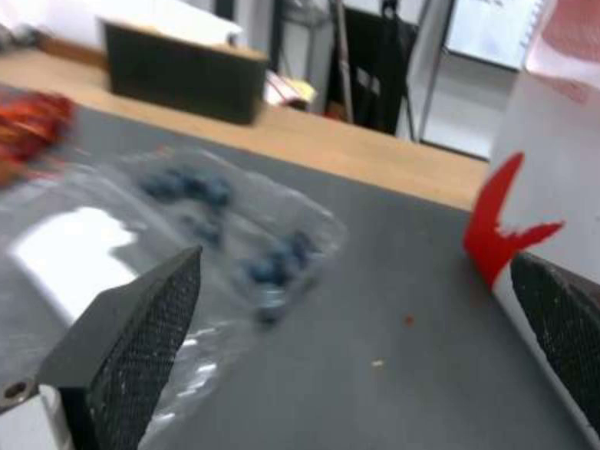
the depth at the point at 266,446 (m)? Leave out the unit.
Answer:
0.192
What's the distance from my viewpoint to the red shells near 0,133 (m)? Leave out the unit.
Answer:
0.376
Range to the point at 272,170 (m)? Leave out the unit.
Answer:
0.467
